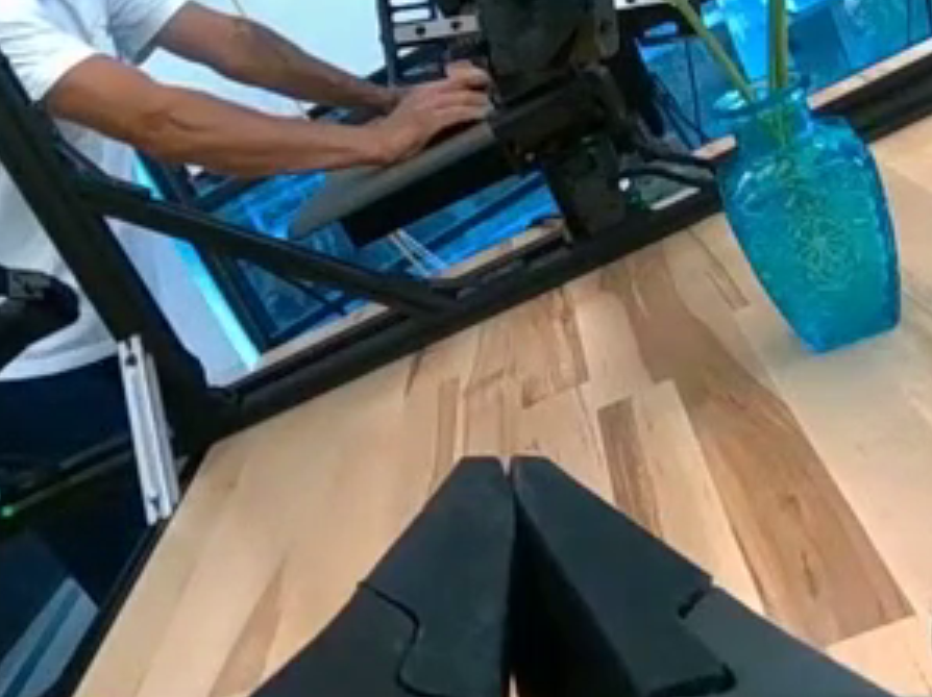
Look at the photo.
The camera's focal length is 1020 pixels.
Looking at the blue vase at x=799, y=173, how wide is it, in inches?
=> 2.6 in
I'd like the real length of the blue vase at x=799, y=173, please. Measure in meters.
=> 0.125 m
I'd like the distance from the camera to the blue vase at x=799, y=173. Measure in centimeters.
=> 45.4 cm
